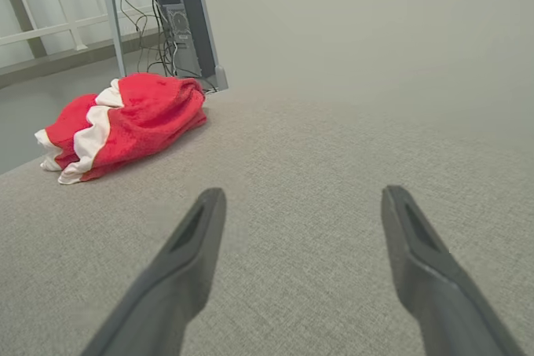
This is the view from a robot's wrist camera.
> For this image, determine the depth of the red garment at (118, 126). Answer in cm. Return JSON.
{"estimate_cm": 38.6}
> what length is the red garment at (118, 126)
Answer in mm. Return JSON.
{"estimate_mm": 171}
